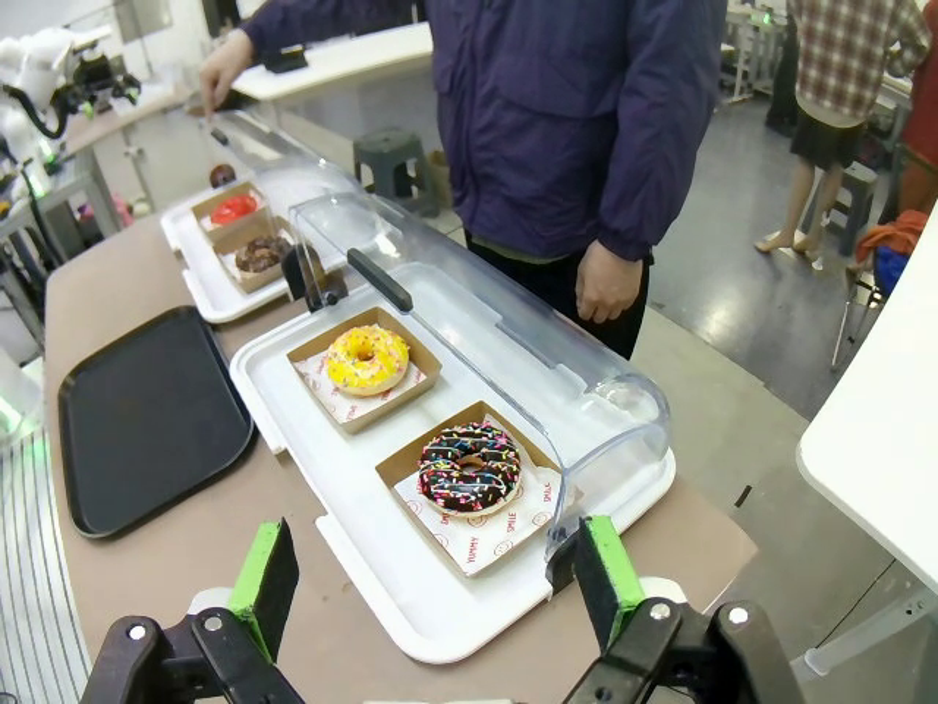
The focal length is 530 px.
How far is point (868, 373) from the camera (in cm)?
55.3
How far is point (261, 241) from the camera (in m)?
0.793
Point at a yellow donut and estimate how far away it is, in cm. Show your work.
Position in the image: (367, 363)
Edges: (327, 360), (408, 360)
Apparent span = 408 - 327 = 81 px
Actual span: about 9.2 cm
Depth = focal length * actual span / apparent span = 530 * 9.2 / 81 = 60.2 cm
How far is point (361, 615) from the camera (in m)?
0.413
